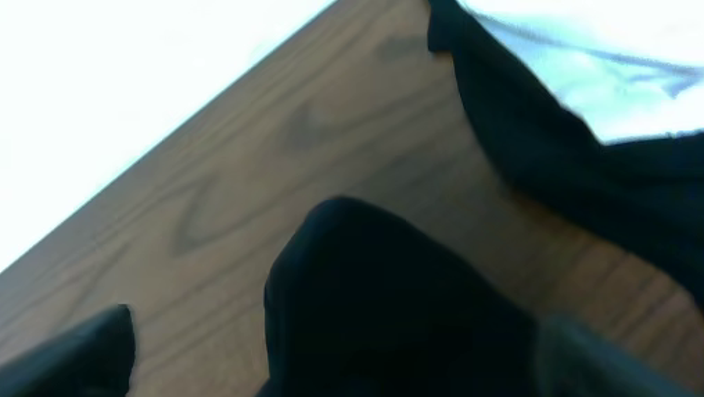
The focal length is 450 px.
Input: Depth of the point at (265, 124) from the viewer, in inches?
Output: 11.0
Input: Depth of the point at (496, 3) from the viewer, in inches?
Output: 7.7
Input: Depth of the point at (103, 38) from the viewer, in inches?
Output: 9.8
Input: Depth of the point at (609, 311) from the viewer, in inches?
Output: 6.4
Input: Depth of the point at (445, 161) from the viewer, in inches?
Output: 8.4
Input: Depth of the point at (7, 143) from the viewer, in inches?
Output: 10.6
